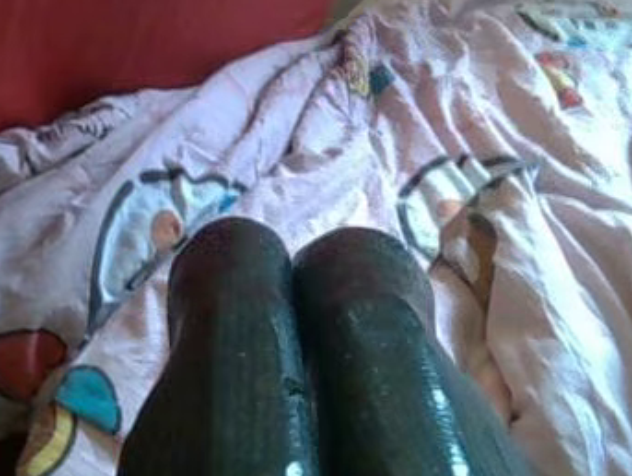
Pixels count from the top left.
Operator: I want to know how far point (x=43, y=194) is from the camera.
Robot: around 53.6cm
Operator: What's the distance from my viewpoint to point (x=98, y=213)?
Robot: around 53.1cm
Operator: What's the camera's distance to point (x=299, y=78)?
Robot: around 77.7cm
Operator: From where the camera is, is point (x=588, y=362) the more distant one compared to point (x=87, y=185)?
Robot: no
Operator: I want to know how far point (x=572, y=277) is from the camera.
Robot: around 50.7cm
